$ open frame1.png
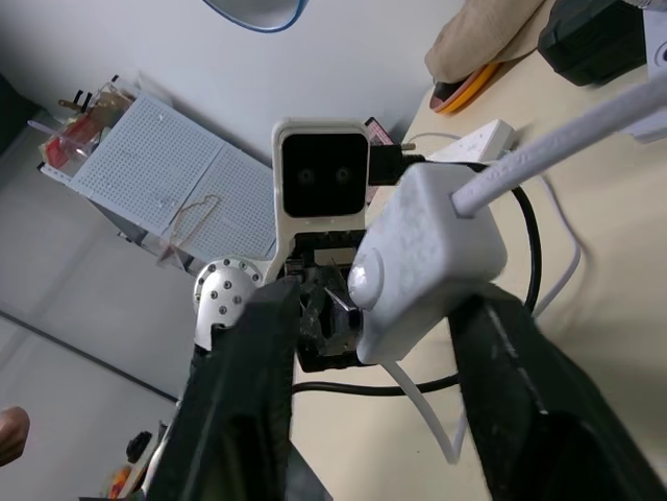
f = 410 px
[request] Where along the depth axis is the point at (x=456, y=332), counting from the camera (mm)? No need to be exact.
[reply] 81
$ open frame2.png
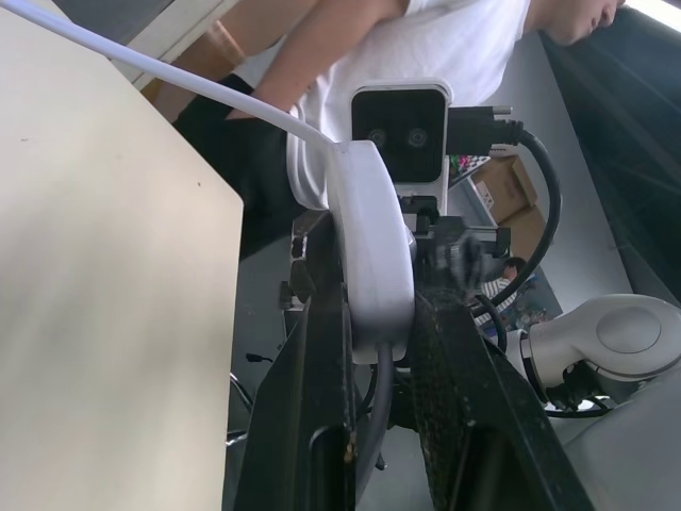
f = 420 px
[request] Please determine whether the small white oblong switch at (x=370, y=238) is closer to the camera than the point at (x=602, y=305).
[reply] Yes
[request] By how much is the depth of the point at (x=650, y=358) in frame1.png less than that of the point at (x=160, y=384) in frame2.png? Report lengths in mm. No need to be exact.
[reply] 113
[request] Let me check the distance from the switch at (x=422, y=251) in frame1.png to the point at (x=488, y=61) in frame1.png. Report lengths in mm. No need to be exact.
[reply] 599
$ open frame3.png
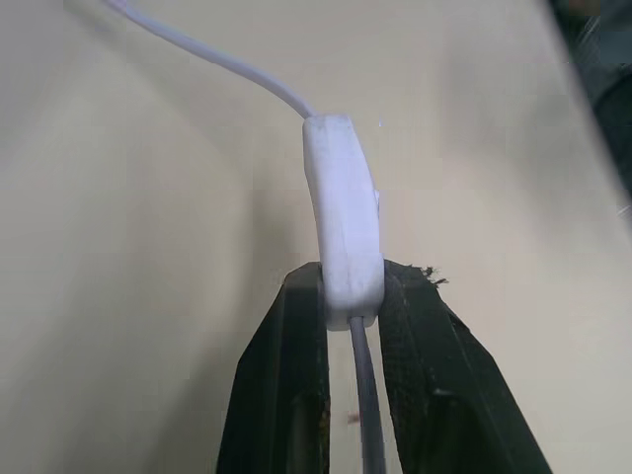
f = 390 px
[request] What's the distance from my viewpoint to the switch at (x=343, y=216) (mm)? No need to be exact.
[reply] 86
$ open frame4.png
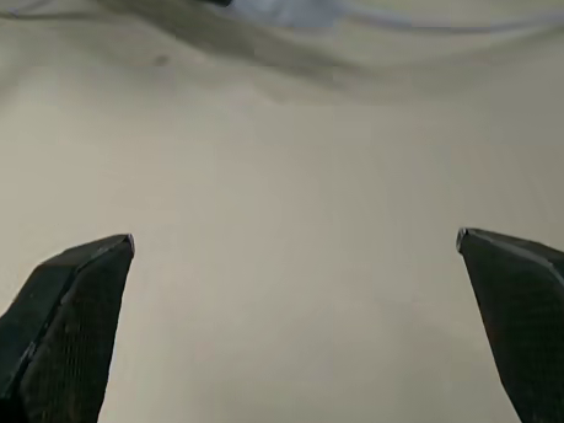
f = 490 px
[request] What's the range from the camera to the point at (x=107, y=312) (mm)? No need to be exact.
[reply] 85
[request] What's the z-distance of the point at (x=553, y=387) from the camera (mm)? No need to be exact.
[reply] 74
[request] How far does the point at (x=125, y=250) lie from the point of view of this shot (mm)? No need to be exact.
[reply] 97
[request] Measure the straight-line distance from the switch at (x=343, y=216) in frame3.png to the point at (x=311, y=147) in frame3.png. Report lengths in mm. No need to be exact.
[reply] 21
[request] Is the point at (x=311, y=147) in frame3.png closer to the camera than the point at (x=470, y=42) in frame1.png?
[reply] Yes
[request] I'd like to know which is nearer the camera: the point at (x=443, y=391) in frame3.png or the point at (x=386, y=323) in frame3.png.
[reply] point at (x=443, y=391) in frame3.png
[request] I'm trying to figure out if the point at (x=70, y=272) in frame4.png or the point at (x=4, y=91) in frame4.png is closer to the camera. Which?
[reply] point at (x=70, y=272) in frame4.png
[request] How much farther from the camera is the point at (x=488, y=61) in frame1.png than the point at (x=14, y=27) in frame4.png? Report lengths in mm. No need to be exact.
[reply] 328
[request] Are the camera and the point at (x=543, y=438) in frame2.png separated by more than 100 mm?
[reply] No
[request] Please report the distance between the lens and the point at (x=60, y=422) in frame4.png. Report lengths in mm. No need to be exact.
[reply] 65
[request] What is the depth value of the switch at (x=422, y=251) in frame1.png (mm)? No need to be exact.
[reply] 78
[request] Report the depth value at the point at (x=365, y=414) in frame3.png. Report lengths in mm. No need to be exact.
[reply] 76
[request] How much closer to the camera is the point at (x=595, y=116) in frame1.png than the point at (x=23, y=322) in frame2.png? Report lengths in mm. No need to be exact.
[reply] 188
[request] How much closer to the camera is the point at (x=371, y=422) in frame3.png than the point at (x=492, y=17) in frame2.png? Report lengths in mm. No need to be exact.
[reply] 723
